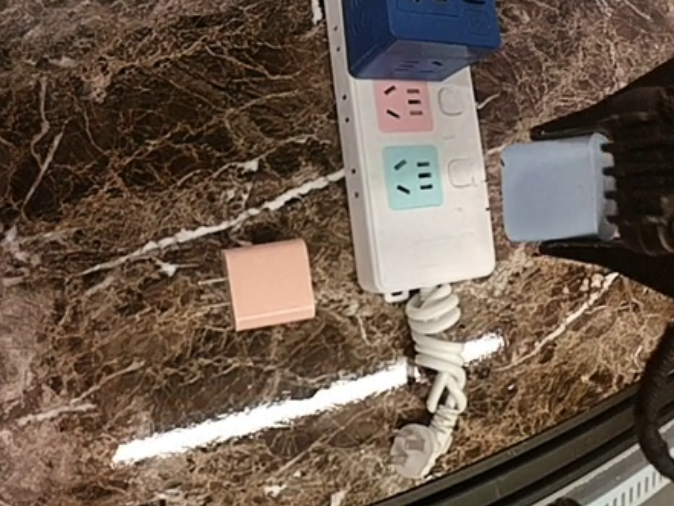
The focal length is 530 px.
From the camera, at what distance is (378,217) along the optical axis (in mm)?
274

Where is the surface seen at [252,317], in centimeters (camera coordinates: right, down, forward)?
(-4.2, 3.2, 25.8)

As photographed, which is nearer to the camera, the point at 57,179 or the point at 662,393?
the point at 57,179

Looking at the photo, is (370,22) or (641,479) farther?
(641,479)

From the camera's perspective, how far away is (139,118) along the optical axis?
0.264 meters

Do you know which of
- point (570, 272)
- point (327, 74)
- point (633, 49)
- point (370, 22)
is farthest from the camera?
point (633, 49)

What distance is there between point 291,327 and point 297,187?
0.258 feet

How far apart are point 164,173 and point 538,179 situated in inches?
7.37

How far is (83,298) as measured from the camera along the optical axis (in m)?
0.256

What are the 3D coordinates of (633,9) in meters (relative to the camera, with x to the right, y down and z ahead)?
(0.265, -0.220, 0.385)

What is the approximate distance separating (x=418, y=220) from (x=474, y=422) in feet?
0.486

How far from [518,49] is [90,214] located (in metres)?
0.300

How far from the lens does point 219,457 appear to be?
279mm

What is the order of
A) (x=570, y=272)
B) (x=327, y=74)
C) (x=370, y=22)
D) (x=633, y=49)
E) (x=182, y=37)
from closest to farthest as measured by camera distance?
(x=370, y=22) < (x=182, y=37) < (x=327, y=74) < (x=570, y=272) < (x=633, y=49)

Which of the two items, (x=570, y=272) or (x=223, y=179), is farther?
(x=570, y=272)

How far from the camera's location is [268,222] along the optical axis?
0.943 feet

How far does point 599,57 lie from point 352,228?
0.854 ft

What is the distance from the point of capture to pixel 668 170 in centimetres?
8.7

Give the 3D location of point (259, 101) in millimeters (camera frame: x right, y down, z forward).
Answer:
(-44, -85, 285)

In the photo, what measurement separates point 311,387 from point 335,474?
0.195ft

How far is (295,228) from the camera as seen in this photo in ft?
0.959

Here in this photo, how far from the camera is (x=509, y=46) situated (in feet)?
1.111

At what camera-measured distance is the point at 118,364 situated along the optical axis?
0.262 meters
